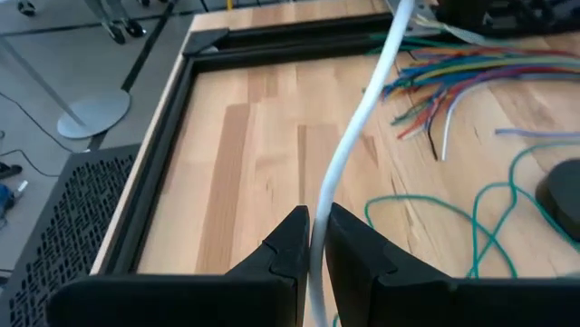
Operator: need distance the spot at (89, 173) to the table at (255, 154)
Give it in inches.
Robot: 17.3 inches
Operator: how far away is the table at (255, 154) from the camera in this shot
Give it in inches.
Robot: 12.2 inches
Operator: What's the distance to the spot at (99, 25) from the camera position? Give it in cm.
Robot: 228.8 centimetres
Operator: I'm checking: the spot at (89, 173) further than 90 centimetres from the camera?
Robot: Nope
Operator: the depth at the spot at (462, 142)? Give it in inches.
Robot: 11.3 inches
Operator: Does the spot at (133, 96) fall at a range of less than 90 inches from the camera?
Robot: Yep
